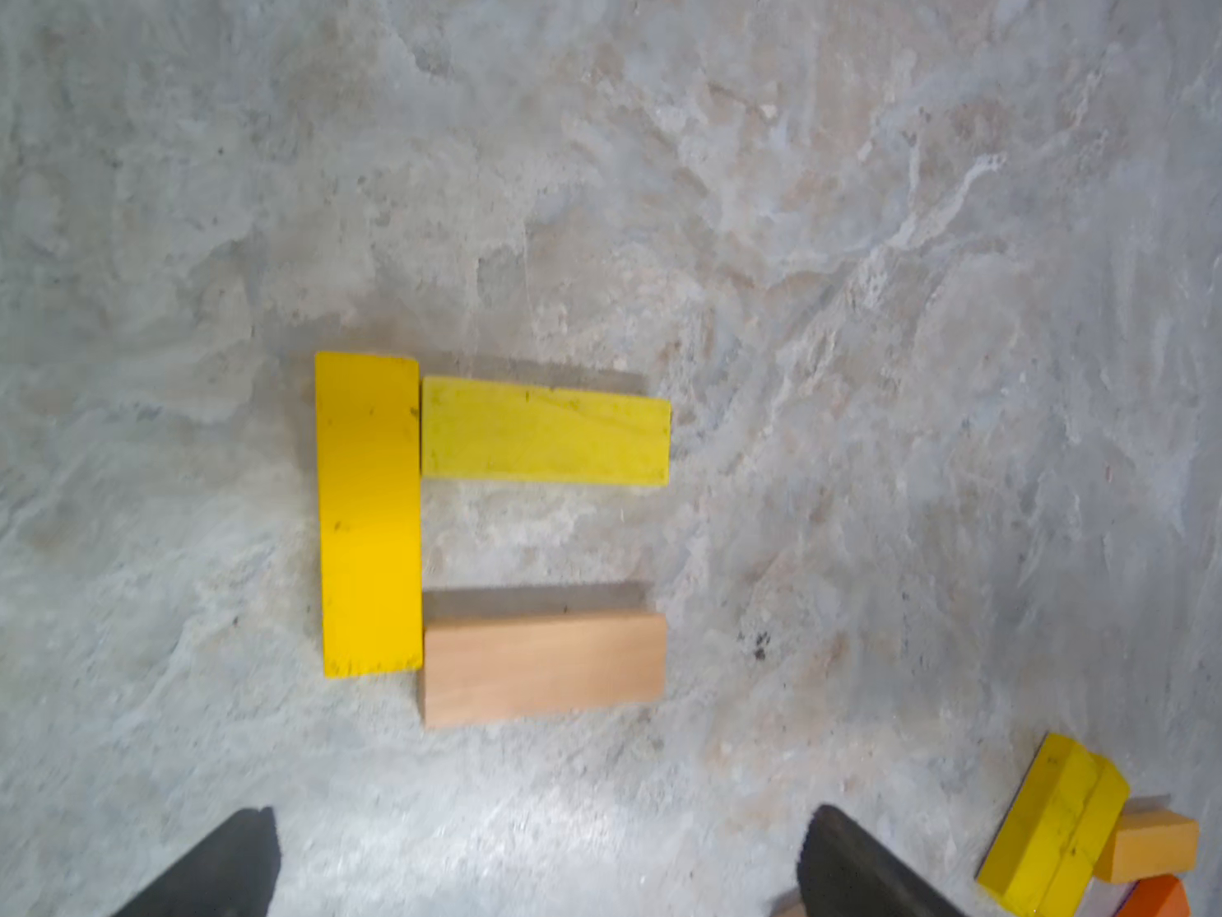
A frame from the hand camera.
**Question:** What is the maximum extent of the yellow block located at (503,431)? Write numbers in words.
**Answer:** nine centimetres

